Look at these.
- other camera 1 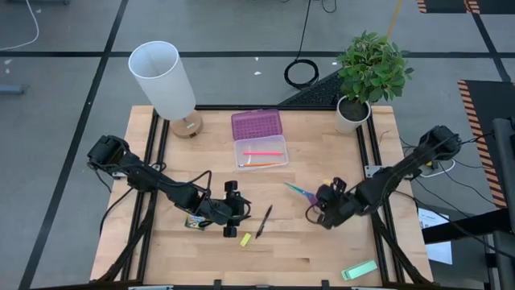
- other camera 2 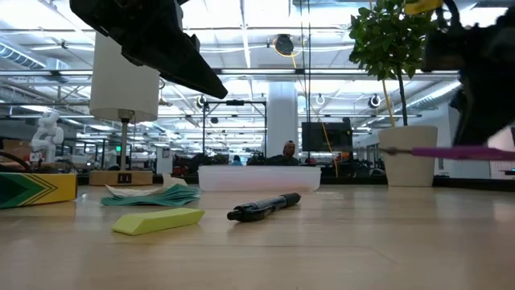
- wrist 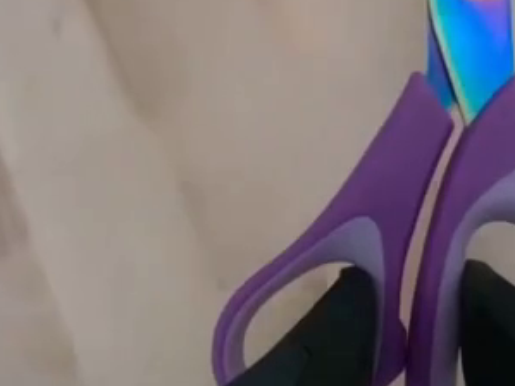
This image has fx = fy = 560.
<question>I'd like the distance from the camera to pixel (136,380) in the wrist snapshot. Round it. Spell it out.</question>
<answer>Seven inches.</answer>
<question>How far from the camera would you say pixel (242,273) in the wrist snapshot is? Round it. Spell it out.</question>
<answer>Seven inches.</answer>
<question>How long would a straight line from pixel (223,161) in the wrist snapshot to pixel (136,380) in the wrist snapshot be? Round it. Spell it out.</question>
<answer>Three inches.</answer>
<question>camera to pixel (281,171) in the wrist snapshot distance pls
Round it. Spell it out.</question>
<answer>Seven inches.</answer>
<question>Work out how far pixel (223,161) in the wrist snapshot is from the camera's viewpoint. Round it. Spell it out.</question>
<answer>Seven inches.</answer>
